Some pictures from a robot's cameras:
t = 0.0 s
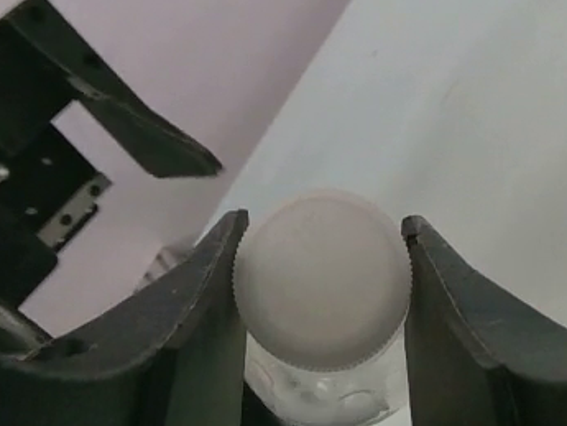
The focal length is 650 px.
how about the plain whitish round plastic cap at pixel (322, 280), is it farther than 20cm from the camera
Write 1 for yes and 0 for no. 0
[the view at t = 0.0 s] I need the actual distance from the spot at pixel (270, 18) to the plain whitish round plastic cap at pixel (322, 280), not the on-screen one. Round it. around 78cm
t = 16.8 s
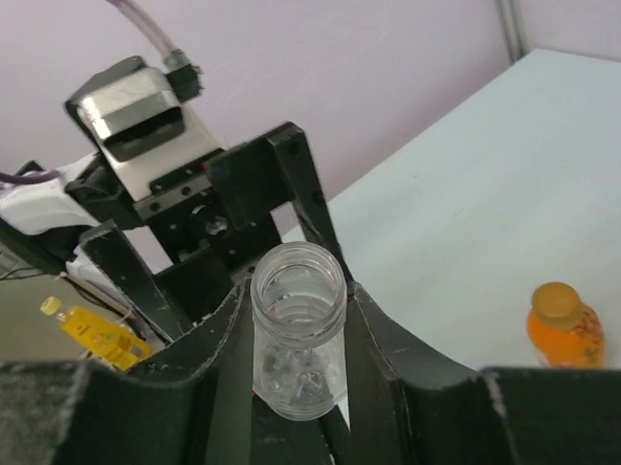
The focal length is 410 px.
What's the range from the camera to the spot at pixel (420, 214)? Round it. around 70cm
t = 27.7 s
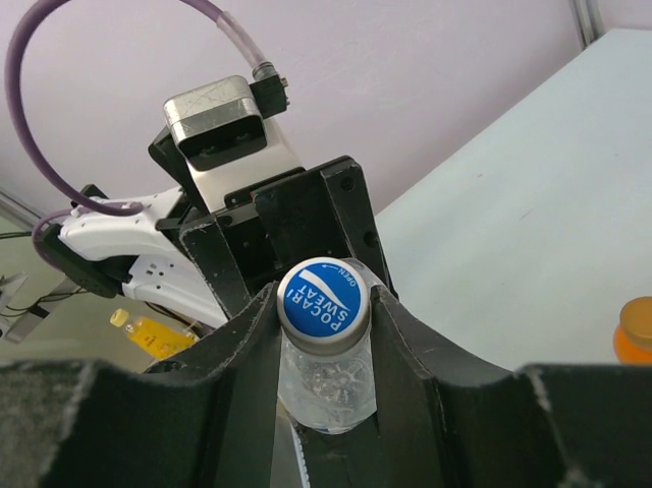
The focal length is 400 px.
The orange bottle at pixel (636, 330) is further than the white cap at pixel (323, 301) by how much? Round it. around 19cm
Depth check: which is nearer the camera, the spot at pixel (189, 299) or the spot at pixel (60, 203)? the spot at pixel (189, 299)
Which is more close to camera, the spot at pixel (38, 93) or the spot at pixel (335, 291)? the spot at pixel (335, 291)
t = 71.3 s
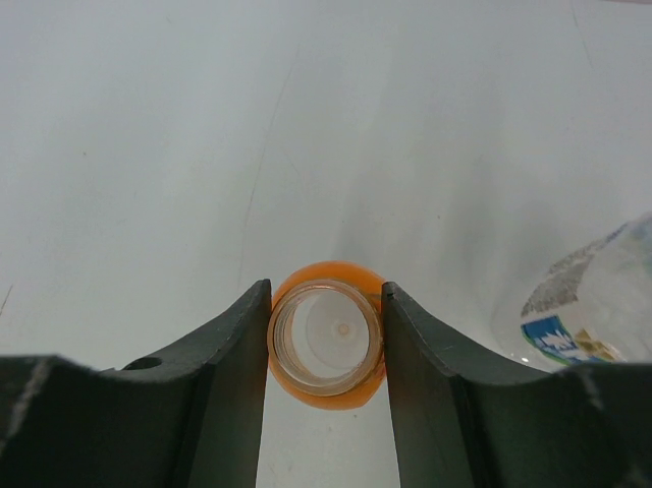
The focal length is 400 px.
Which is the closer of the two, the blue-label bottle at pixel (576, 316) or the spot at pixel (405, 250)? the blue-label bottle at pixel (576, 316)
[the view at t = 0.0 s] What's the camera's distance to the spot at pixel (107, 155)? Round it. around 82cm
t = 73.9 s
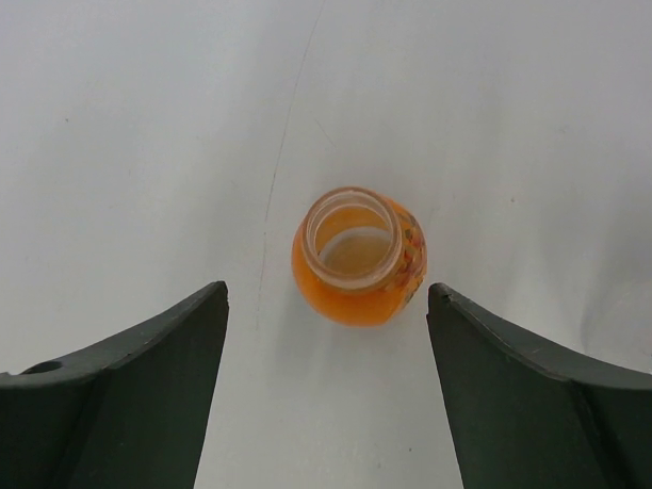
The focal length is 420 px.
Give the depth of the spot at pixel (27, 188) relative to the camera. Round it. around 31cm
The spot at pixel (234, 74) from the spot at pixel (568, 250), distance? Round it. around 26cm
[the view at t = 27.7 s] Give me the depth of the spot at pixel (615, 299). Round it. around 45cm
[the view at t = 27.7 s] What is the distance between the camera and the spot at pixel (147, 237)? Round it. around 39cm
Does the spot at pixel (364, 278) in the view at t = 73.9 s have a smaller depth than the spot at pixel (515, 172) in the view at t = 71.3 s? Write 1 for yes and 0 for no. 1
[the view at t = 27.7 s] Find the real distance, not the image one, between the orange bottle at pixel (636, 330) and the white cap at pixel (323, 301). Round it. around 31cm
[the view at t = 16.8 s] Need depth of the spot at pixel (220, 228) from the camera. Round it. around 27cm
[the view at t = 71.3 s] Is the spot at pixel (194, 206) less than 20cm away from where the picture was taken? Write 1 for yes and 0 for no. 0
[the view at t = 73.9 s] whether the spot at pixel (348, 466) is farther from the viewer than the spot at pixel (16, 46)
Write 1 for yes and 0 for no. 0
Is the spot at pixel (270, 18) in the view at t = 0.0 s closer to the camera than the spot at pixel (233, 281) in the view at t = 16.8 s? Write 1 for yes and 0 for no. 0
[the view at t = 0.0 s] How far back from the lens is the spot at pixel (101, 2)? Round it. around 74cm
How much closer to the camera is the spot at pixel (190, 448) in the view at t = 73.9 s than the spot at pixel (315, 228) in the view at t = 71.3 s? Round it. 21cm
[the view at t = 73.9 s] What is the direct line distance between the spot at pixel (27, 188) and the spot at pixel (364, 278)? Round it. around 29cm
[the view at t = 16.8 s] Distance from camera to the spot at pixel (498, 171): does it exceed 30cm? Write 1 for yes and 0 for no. 1
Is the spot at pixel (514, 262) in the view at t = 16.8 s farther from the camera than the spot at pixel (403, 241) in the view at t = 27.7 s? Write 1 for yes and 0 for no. 0
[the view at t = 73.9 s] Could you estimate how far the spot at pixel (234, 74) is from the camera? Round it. around 31cm
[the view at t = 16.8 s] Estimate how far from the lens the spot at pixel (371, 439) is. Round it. around 9cm
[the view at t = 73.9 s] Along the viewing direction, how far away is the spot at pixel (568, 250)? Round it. around 25cm
